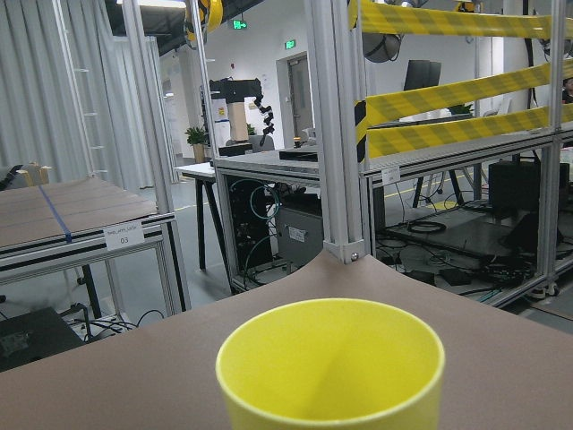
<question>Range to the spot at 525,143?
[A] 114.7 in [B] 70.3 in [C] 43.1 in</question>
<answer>B</answer>
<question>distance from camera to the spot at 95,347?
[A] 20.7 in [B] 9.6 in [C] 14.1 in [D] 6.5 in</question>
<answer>C</answer>
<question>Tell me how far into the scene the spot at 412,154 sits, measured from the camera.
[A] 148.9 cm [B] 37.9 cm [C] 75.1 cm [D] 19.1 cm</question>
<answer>A</answer>
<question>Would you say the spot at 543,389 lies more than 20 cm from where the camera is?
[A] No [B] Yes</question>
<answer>B</answer>
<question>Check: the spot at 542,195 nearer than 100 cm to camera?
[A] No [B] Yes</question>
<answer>A</answer>
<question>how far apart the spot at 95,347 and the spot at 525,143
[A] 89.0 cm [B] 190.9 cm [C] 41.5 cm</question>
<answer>B</answer>
